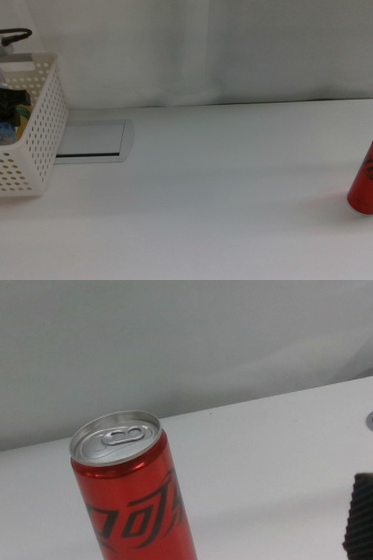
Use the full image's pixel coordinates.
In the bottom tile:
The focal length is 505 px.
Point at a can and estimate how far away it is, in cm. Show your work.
Location: (135, 496)
Opposite edges: (88, 513), (179, 490)
Size in the image = √((179 − 88)² + (513 − 490)²) = 94 px
Actual size ≈ 5.2 cm
Depth = focal length × actual size ÷ size in the image = 505 × 5.2 ÷ 94 = 27.9 cm
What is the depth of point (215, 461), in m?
0.499
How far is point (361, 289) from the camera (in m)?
0.585
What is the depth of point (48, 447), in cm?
61.3
